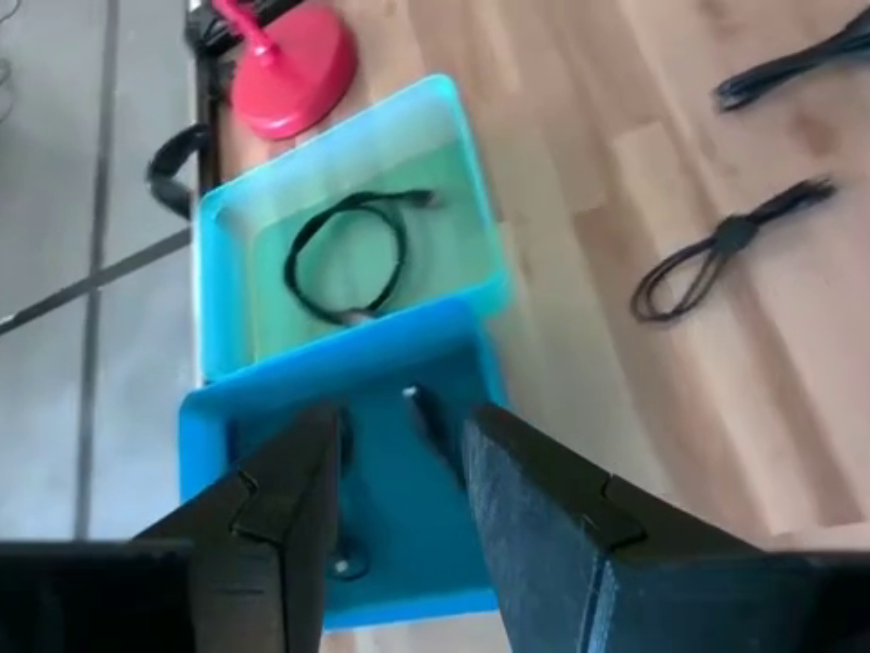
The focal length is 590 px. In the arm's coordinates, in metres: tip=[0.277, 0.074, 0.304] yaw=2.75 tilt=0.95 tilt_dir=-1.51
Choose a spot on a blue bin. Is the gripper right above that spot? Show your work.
Blue bin: pixel (423, 347)
Spot straight below the gripper: (652, 564)
Gap right in the image ≈ -0.119 m
Gap up in the image ≈ 0.154 m
Image right, in the arm's axes = (cos(yaw), sin(yaw)) = (cos(2.75), sin(2.75)) = (-0.924, 0.382)
Image up, in the arm's axes = (-sin(yaw), cos(yaw)) = (-0.382, -0.924)
Move = gap right * image right + gap up * image up = -0.119 * (-0.924, 0.382) + 0.154 * (-0.382, -0.924) = (0.051, -0.188) m
New position = tip + move = (0.277, 0.074) + (0.051, -0.188) = (0.328, -0.114) m
Length of the move = sqrt(0.051^2 + (-0.188)^2) = 0.195 m
Lined up (within 0.02 m)? 0.195 >= 0.02, so no
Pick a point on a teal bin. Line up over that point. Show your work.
Teal bin: pixel (399, 147)
Spot straight below the gripper: (652, 564)
Gap right in the image ≈ -0.123 m
Gap up in the image ≈ 0.343 m
Image right, in the arm's axes = (cos(yaw), sin(yaw)) = (cos(2.75), sin(2.75)) = (-0.924, 0.382)
Image up, in the arm's axes = (-sin(yaw), cos(yaw)) = (-0.382, -0.924)
Move = gap right * image right + gap up * image up = -0.123 * (-0.924, 0.382) + 0.343 * (-0.382, -0.924) = (-0.017, -0.364) m
New position = tip + move = (0.277, 0.074) + (-0.017, -0.364) = (0.260, -0.290) m
Length of the move = sqrt((-0.017)^2 + (-0.364)^2) = 0.364 m
Lined up to begin with (within 0.02 m)? 0.364 >= 0.02, so no
